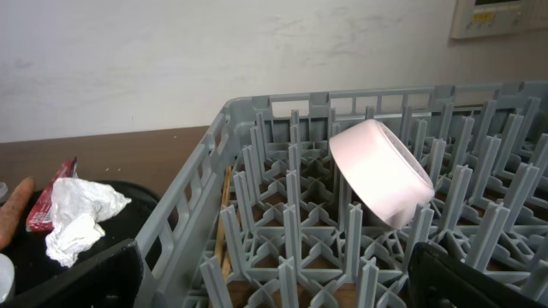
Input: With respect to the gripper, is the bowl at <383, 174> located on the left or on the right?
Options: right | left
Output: right
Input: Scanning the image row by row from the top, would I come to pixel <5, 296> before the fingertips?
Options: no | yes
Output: no
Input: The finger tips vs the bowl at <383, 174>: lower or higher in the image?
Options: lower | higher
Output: lower
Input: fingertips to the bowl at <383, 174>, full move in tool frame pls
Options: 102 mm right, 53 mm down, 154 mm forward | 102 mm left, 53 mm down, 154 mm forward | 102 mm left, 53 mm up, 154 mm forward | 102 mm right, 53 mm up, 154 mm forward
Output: 102 mm right, 53 mm down, 154 mm forward
